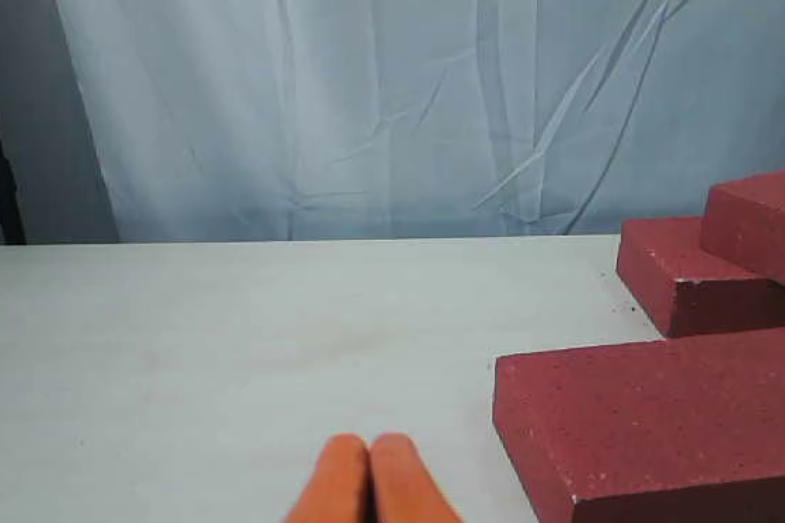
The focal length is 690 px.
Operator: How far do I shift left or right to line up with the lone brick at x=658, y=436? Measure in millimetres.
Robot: right 143
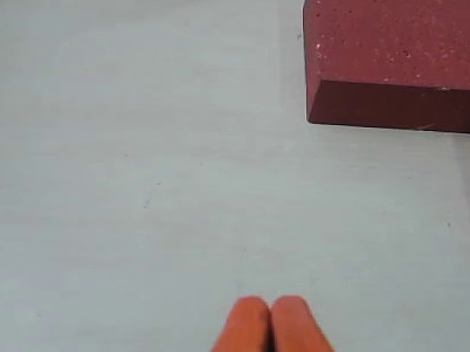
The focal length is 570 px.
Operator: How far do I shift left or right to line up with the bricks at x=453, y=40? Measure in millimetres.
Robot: right 137
